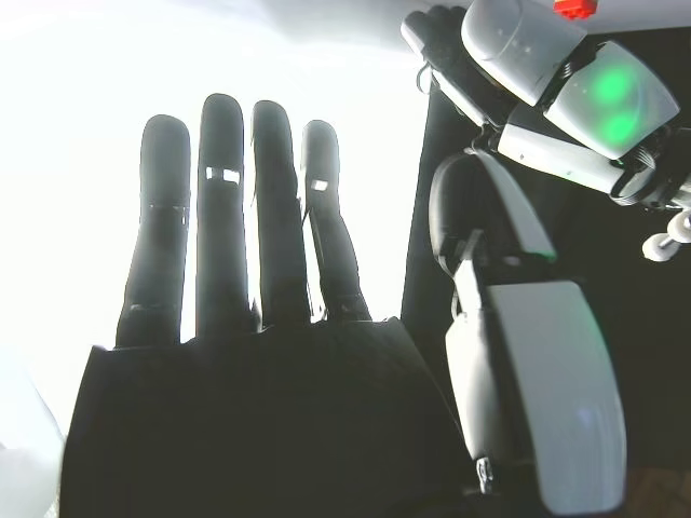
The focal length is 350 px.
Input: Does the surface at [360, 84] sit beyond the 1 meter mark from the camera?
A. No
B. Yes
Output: A
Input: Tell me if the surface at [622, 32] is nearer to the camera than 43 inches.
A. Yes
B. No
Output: A
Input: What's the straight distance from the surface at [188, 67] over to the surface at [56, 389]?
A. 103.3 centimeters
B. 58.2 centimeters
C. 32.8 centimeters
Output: C
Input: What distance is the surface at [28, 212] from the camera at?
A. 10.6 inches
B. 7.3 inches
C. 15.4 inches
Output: A
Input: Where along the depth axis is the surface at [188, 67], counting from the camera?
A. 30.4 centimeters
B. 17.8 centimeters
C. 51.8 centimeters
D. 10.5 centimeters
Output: A
